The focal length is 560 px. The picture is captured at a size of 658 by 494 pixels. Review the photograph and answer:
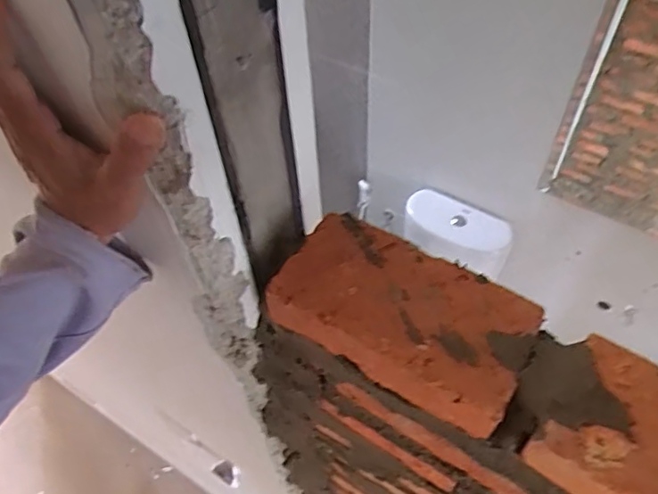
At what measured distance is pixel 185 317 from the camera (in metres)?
1.455

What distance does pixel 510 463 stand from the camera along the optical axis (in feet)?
1.311

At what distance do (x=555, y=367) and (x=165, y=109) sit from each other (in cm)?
29.7

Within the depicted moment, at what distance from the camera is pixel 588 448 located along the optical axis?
353 mm

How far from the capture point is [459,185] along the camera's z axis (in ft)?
6.693

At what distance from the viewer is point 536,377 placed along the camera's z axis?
0.378 m

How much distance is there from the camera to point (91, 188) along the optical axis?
12.64 inches

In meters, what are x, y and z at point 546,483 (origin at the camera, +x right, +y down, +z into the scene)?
(0.152, 0.165, 0.390)

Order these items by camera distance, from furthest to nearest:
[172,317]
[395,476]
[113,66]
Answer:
[172,317] > [395,476] > [113,66]

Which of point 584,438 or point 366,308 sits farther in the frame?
point 366,308

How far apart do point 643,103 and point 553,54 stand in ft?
3.153

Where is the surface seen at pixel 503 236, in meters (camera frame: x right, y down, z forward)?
(0.577, -0.034, 1.855)

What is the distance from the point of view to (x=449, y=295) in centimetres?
42.0

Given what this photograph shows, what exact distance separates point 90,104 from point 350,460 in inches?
18.34

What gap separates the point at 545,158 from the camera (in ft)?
6.117

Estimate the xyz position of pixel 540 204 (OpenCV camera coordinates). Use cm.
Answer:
(71.3, -14.3, 188.9)

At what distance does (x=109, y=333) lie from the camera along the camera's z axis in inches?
59.83

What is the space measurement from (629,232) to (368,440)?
156.6 cm

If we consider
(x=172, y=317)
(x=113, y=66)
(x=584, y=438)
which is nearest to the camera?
(x=113, y=66)

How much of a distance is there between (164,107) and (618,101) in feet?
8.755

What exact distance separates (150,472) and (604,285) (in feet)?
5.548

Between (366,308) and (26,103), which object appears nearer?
(26,103)
